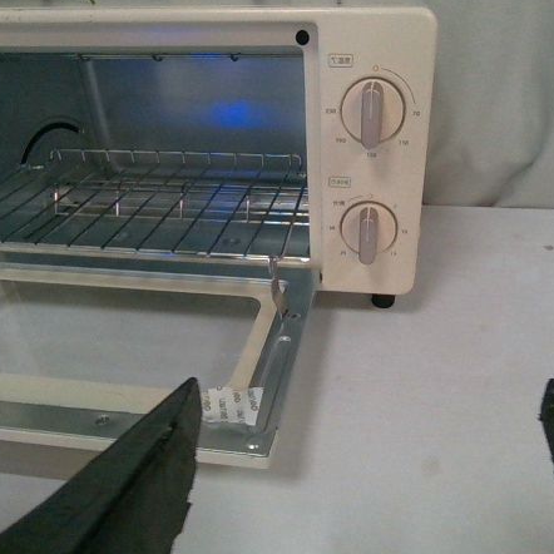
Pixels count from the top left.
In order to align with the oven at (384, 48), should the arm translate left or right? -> Right.
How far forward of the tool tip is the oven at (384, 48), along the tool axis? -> Roughly 8.4 in.
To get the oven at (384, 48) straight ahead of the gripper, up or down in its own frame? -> Up.
